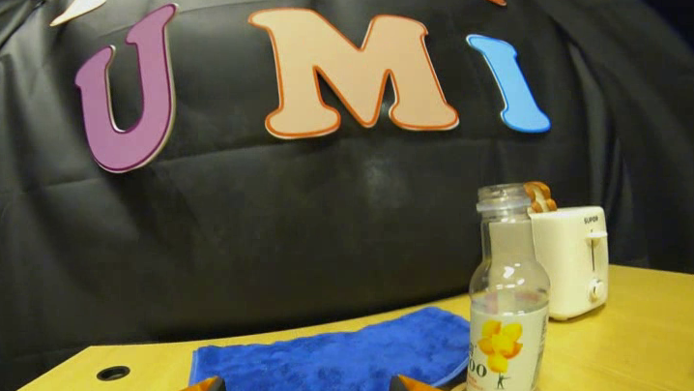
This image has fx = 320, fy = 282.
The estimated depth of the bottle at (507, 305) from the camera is 15.9 cm.
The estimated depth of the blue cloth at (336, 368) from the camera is 23.1 cm.
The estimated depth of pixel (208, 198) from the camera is 42.5 cm.
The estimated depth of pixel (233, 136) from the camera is 44.0 cm.
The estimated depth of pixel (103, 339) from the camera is 35.6 cm.
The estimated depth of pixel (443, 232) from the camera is 51.0 cm.
